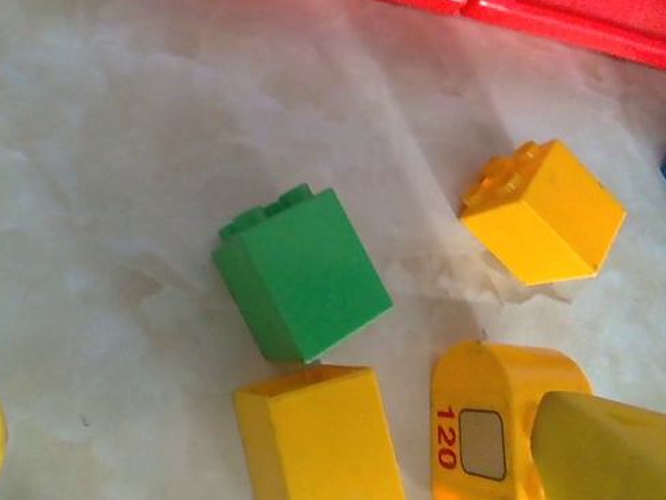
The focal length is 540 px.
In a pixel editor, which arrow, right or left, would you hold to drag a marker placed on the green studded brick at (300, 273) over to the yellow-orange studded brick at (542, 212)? right
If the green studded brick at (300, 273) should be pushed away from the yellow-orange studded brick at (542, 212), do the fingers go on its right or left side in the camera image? right
